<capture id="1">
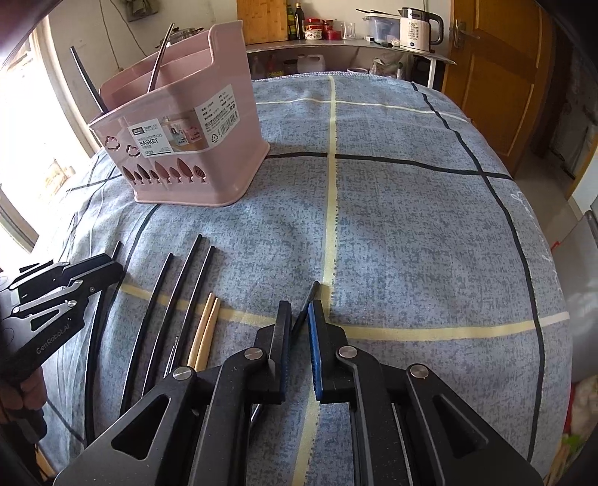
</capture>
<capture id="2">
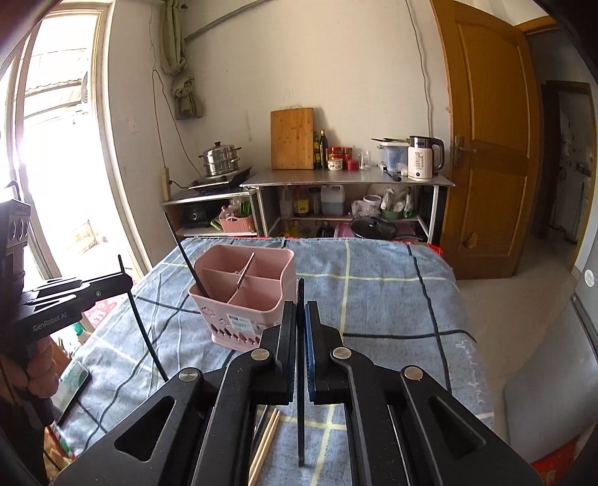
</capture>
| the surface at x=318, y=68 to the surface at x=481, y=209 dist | 1.43m |
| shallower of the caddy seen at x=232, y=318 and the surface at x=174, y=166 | the caddy seen at x=232, y=318 |
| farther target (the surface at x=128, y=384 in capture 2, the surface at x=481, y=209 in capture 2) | the surface at x=481, y=209 in capture 2 |
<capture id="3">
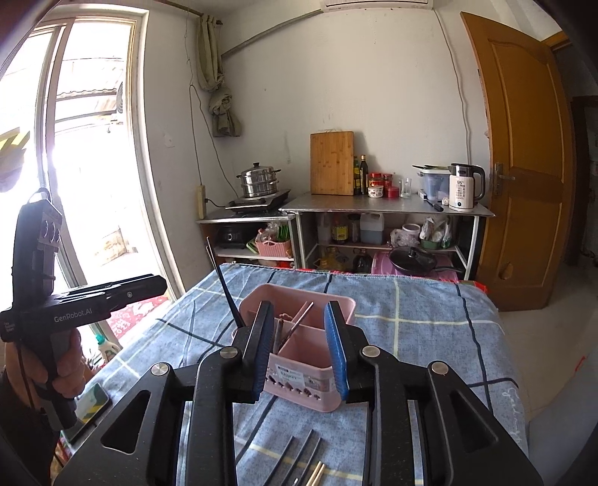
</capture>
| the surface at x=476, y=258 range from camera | 1.09m |
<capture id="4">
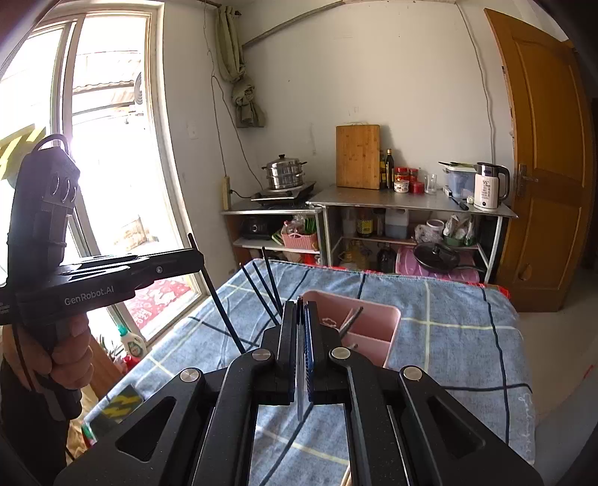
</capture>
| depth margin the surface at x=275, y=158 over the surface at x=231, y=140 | 0.23m |
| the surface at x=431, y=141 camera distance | 1.19m |
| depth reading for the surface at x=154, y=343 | 1.15m |
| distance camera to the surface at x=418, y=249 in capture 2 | 0.52m |
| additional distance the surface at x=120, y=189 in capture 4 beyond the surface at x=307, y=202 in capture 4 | 1.39m |
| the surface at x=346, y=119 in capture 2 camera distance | 1.36m |
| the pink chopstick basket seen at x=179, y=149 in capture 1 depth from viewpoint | 0.14m |
